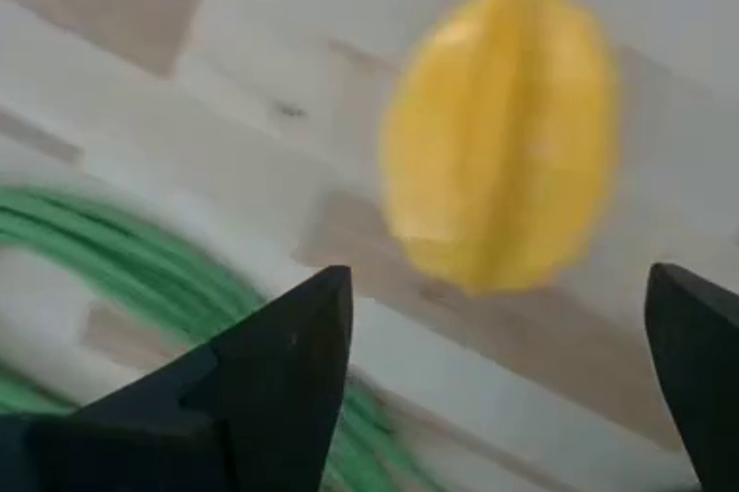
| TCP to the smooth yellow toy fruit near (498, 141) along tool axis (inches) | 3.1 |
